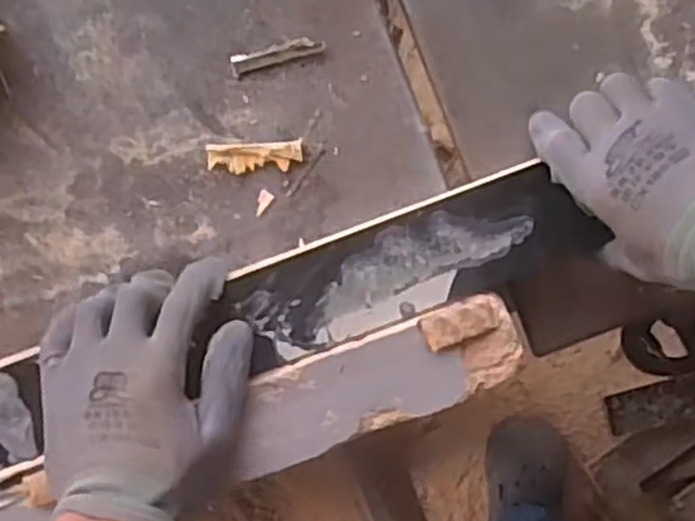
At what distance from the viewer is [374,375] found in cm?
50.4

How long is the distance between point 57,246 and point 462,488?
1002 millimetres

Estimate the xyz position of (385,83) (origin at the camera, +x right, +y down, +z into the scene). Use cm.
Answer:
(2.6, -11.8, 53.5)

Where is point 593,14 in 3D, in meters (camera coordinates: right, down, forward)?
(0.162, -0.162, 0.525)

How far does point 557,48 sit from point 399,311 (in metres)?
0.202

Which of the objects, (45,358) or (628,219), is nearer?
(628,219)

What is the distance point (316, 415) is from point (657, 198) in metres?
0.237

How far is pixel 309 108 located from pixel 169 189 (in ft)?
0.357

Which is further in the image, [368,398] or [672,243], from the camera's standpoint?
[368,398]

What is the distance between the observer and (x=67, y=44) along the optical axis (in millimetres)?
540

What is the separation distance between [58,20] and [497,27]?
29.0 cm

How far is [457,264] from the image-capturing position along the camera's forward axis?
507 millimetres

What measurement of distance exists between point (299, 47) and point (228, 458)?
26.4cm

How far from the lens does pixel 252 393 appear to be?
1.665ft

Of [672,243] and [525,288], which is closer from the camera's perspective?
[672,243]

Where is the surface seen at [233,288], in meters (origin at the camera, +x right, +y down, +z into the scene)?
(-0.071, 0.017, 0.515)

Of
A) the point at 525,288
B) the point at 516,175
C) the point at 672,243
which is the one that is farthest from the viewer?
the point at 525,288

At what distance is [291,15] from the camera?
0.531 metres

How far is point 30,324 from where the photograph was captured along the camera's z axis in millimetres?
574

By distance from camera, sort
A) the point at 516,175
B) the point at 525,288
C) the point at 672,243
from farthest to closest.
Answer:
the point at 525,288
the point at 516,175
the point at 672,243

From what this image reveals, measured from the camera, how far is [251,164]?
21.32 inches

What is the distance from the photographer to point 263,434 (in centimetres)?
50.9

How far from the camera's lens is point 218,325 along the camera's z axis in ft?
1.660
